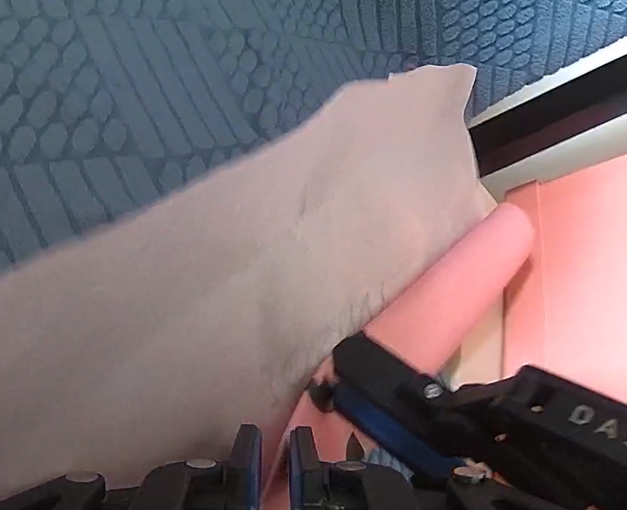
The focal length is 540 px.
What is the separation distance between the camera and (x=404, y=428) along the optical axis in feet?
0.570

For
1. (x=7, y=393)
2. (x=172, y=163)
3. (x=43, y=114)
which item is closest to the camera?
(x=7, y=393)

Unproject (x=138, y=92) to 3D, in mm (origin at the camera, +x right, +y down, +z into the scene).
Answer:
(-60, -59, 184)

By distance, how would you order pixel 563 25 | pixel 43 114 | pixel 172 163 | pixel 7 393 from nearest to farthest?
1. pixel 7 393
2. pixel 43 114
3. pixel 172 163
4. pixel 563 25

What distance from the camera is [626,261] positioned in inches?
13.31

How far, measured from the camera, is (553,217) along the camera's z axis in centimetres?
40.0

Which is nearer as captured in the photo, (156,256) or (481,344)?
(156,256)

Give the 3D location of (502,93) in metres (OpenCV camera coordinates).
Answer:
(0.127, -0.110, 0.350)

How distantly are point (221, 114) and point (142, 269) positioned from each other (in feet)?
0.259

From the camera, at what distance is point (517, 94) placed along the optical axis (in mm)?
376

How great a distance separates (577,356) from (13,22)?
340mm

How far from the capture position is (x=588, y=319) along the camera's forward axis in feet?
1.088

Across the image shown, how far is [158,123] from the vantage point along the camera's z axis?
18.7 centimetres

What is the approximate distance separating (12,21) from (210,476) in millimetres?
152

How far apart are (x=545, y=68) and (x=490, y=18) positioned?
0.050 metres

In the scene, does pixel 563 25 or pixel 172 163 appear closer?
pixel 172 163

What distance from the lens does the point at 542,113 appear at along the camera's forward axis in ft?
1.191

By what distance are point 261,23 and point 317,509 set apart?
0.223 metres

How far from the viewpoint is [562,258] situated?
374 mm

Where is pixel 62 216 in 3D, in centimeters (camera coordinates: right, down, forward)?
(-7.1, -1.2, 14.9)

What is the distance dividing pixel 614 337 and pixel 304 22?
0.260 meters

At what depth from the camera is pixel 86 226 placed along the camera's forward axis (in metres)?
0.154

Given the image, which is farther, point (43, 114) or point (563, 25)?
point (563, 25)
